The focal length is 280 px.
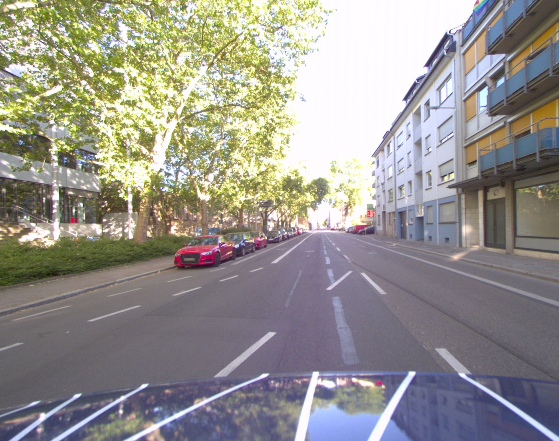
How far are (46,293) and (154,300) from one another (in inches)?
144

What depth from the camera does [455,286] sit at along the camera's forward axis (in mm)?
7123

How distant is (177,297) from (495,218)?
14.4 meters

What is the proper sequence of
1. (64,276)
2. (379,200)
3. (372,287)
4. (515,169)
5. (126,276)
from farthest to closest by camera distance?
(379,200) → (126,276) → (64,276) → (515,169) → (372,287)

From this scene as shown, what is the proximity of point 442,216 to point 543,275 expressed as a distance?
1222 cm

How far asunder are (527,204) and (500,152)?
315 cm

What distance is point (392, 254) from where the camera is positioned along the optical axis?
15.8m

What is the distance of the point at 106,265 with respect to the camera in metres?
12.6

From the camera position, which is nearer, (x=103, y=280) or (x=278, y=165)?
(x=103, y=280)

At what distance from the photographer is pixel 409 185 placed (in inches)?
1044

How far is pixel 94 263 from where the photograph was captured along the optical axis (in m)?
12.1

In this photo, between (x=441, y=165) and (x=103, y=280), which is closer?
(x=103, y=280)

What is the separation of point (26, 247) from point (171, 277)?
4.99 m

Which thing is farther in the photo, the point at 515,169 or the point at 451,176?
the point at 451,176

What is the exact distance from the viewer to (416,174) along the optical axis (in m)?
24.6

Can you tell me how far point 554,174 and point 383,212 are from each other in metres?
29.5

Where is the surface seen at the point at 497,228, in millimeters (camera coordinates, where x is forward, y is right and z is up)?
(12726, 10835, -383)

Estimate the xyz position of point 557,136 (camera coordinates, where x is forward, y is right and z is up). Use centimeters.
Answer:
(799, 886, 266)

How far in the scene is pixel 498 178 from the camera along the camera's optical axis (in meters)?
11.8

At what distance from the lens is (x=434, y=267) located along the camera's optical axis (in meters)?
10.4

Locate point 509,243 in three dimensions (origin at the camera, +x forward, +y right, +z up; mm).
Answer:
(11725, 10615, -1044)

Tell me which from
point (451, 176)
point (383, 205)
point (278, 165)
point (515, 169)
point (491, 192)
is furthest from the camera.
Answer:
point (383, 205)

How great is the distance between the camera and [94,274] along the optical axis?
11918mm
